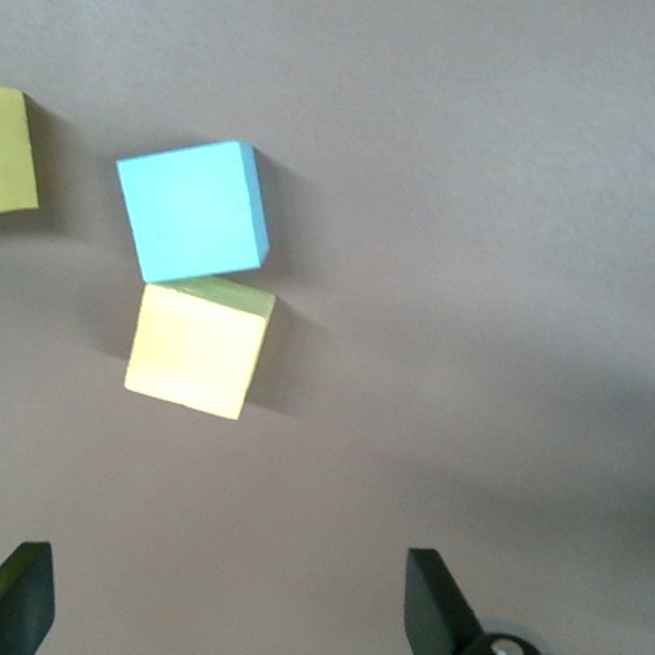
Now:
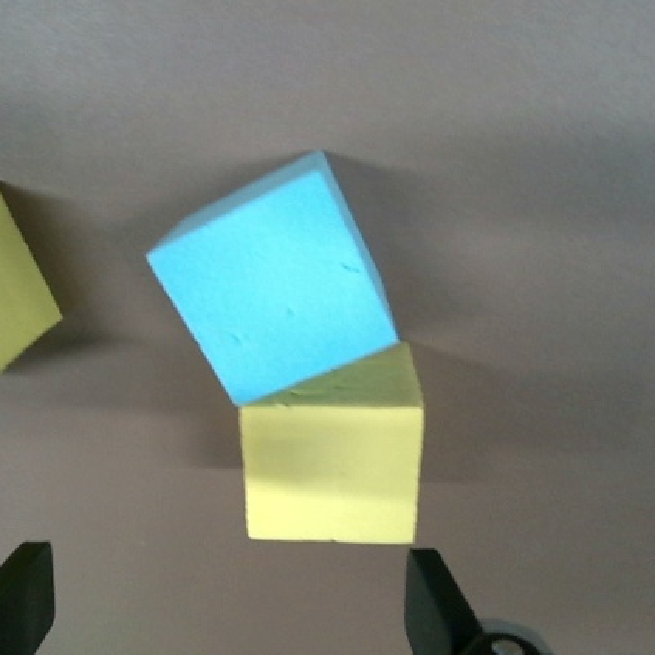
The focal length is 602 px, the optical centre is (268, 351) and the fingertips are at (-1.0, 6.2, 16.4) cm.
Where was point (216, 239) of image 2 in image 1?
[166, 164]
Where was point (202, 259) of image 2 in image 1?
[154, 175]
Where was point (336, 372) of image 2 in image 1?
[219, 291]
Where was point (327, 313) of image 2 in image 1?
[220, 235]
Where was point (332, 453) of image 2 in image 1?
[199, 338]
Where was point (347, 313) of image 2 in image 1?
[233, 238]
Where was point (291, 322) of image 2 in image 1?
[196, 235]
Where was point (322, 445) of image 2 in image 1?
[194, 329]
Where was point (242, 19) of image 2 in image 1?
[224, 46]
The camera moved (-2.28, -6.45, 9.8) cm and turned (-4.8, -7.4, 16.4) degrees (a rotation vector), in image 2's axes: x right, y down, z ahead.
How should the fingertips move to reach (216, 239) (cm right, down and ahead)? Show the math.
In image 1: (166, 164)
Lens distortion: small
Without the rotation = (166, 164) rotated by (4.8, 7.4, -16.4) degrees = (186, 138)
Shift in y = 138 - 239 = -101 px
Pixels from centre = 138 - 351 = -213 px
Depth = (focal length * move down - pixels from centre * move ahead) / shift = (602 * (-6.45) - (-213) * 9.8) / (-101) = (-3882.9 - (-2087.4)) / (-101) = -1795.5 / (-101) = 17.8 cm
Right of the camera = (x - centre x) * depth / focal length = (216 - 268) * 17.8 / 602 = -1.5 cm
Down from the camera = (y - centre y) * depth / focal length = (239 - 351) * 17.8 / 602 = -3.3 cm
From the fingertips = (right, down, depth) - fingertips = (-1.5, -3.3, 17.8) - (-1.0, 6.2, 16.4) = (-0.5, -9.5, 1.4) cm
Between the fingers? no
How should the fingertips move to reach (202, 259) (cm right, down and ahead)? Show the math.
In image 1: (154, 175)
Lens distortion: small
Without the rotation = (154, 175) rotated by (4.8, 7.4, -16.4) degrees = (178, 153)
Shift in y = 153 - 259 = -106 px
Pixels from centre = 153 - 351 = -198 px
Depth = (focal length * move down - pixels from centre * move ahead) / shift = (602 * (-6.45) - (-198) * 9.8) / (-106) = (-3882.9 - (-1940.4)) / (-106) = -1942.5 / (-106) = 18.3 cm
Right of the camera = (x - centre x) * depth / focal length = (202 - 268) * 18.3 / 602 = -2.0 cm
Down from the camera = (y - centre y) * depth / focal length = (259 - 351) * 18.3 / 602 = -2.8 cm
From the fingertips = (right, down, depth) - fingertips = (-2.0, -2.8, 18.3) - (-1.0, 6.2, 16.4) = (-1.0, -9.0, 1.9) cm
Between the fingers? no
